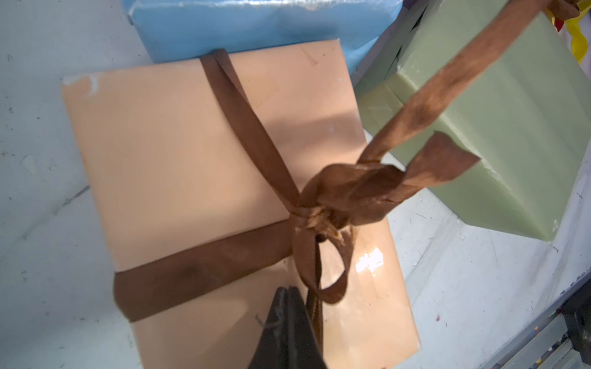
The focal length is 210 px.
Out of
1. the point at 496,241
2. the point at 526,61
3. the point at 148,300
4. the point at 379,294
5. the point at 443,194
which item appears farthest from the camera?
the point at 496,241

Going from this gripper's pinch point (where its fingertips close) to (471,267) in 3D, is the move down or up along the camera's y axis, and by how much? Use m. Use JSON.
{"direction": "down", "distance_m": 0.031}

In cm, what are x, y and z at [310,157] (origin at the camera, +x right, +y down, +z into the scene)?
(0.9, -1.1, 10.1)

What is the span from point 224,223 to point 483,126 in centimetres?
16.9

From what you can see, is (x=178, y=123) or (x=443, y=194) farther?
(x=443, y=194)

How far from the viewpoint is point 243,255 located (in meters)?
0.089

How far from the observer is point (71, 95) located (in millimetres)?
80

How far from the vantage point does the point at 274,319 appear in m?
0.074

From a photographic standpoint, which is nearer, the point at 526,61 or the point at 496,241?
the point at 526,61

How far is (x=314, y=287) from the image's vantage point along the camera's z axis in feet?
0.279

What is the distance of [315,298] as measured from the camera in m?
0.087

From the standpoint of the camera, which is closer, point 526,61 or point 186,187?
point 186,187

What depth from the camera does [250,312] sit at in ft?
0.296

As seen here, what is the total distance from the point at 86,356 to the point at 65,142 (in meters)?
0.124

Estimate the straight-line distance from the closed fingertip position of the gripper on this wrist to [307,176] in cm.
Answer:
5.4

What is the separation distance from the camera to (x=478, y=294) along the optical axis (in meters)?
0.210

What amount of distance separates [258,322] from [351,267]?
50mm

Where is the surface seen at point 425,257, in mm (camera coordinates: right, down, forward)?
(128, 67, 196)

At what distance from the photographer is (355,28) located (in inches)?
4.43

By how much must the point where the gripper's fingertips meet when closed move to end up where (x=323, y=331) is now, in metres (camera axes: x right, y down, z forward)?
(0.016, 0.016, 0.004)

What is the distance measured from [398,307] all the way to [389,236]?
0.115 feet

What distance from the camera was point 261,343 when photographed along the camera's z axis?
64 mm

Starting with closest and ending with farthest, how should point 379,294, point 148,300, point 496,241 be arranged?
point 148,300
point 379,294
point 496,241

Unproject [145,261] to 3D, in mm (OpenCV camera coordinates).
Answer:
(-58, 30, 82)

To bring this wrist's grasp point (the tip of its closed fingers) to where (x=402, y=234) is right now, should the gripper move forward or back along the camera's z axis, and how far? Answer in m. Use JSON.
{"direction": "forward", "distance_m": 0.095}

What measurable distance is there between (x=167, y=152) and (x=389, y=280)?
122 mm

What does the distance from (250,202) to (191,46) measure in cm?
7.2
